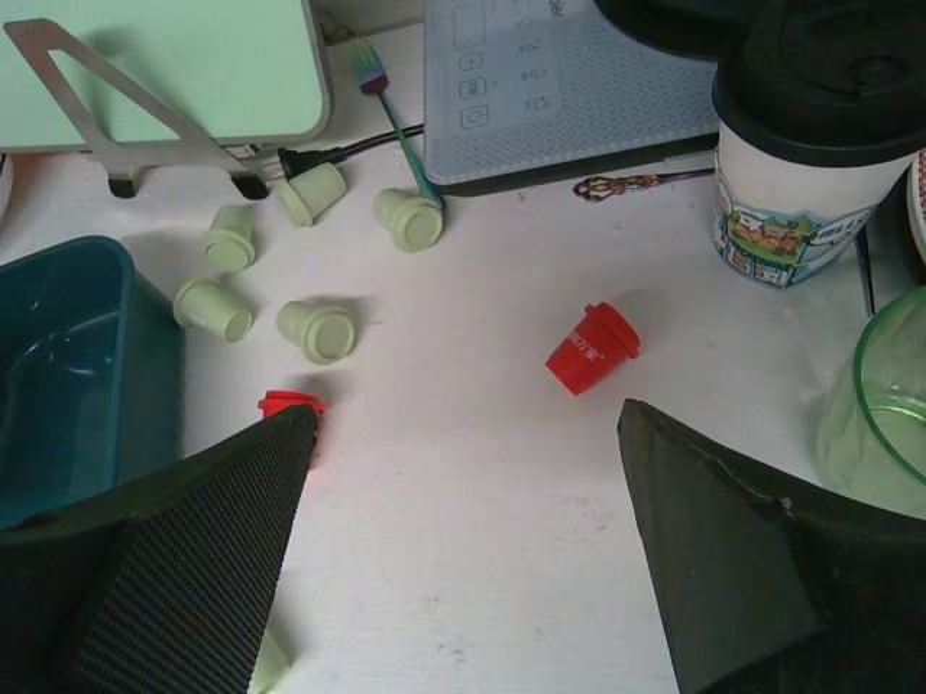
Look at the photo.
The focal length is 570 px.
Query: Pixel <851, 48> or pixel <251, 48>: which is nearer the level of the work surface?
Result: pixel <251, 48>
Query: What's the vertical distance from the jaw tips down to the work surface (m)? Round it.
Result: around 0.15 m
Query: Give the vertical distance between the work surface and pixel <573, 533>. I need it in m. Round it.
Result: around 0.00 m
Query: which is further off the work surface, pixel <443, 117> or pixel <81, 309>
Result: pixel <443, 117>
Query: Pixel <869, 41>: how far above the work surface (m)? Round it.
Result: around 0.12 m
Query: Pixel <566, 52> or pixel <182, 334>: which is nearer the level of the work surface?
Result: pixel <182, 334>
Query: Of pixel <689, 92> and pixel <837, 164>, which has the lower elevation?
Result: pixel <689, 92>
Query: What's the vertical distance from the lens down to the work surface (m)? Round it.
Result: around 0.29 m
